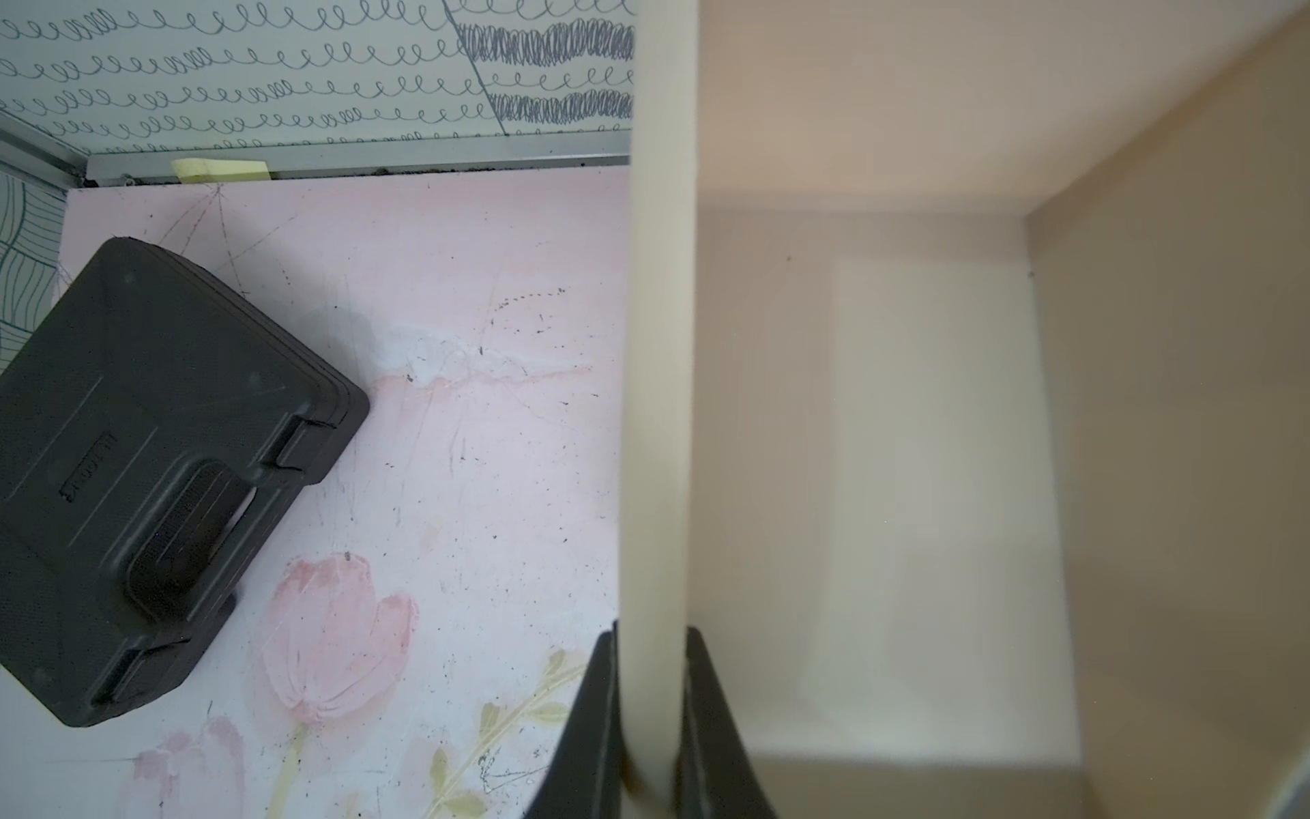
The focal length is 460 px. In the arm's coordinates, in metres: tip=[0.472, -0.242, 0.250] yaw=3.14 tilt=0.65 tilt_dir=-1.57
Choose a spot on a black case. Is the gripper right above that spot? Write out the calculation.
Black case: at (175, 416)
Spot straight below the gripper: (646, 658)
Offset right in the image ≈ -0.291 m
Offset up in the image ≈ 0.075 m
Image right, in the arm's axes = (cos(yaw), sin(yaw)) = (cos(3.14), sin(3.14)) = (-1.000, 0.002)
Image up, in the arm's axes = (-sin(yaw), cos(yaw)) = (-0.002, -1.000)
Move = offset right × image right + offset up × image up = -0.291 × (-1.000, 0.002) + 0.075 × (-0.002, -1.000) = (0.291, -0.076) m
Goal = tip + move = (0.472, -0.242) + (0.291, -0.076) = (0.763, -0.318) m
Distance to move = √(0.291² + (-0.076)²) = 0.301 m
Lined up (within 0.02 m)? 0.301 ≥ 0.02, so no
